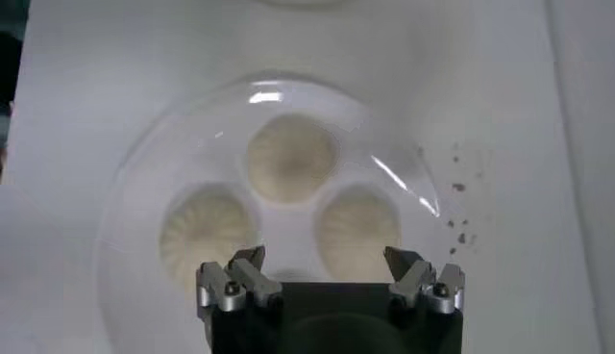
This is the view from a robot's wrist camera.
Say whether the spot at (204, 163) is located less than 600 mm from the camera that shot this. Yes
Checking: how far is the spot at (28, 228) from my camera right now? Give it in mm. Answer in a sentence. It's 273 mm away.
From where this photo was taken, how far away is the spot at (348, 28)? Give it in mm. Answer in a sentence. It's 344 mm away.
The spot at (394, 99) vs the spot at (139, 167): is the first one nearer the camera? No
Say how far the spot at (376, 104) is from the spot at (139, 167). Give it in mm. Tell me briefly. Approximately 239 mm.
how far away is the spot at (376, 104) from the camera in this shot
Give it in mm. Answer in a sentence. Its depth is about 336 mm.
Give me the range from the camera to the spot at (476, 251). Give it in mm. Answer in a sentence. I'd estimate 330 mm.
Give me the direct distance from the spot at (394, 99) to the spot at (204, 163). Give it in mm. Answer in a sentence. They're about 208 mm apart.
